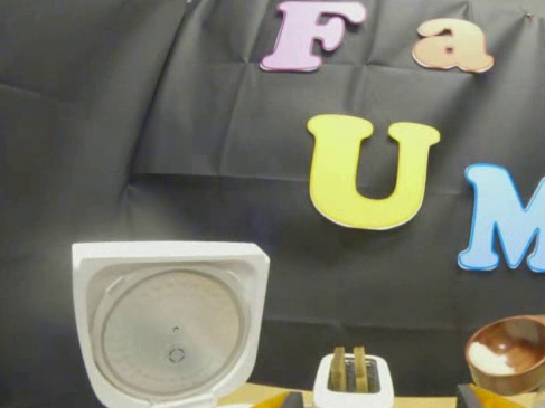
Query: For this image, determine the depth of pixel x=306, y=13. No need to be exact. Don't use digits.
Result: one hundred seven centimetres
Query: How do pixel x=245, y=341 and pixel x=76, y=215 compare, which is closer to the camera?
Result: pixel x=245, y=341
Query: So how far away from us is pixel x=322, y=110 in this picture? No need to be exact. Don't use digits.
Result: ninety-nine centimetres
Query: Camera-wise, pixel x=150, y=362 or pixel x=114, y=111, which is closer?
Result: pixel x=150, y=362
Query: What's the distance from my viewpoint to pixel x=332, y=321? No need to be exact. Don't use digits.
Result: ninety centimetres
Query: How far is pixel x=245, y=341 located from pixel x=306, y=13? No need to be exact. Don't use digits.
Result: one hundred thirteen centimetres
Query: Kindly provide the distance between pixel x=150, y=362 and pixel x=76, y=215. No need to be exact. Don't use digits.
Result: sixty centimetres
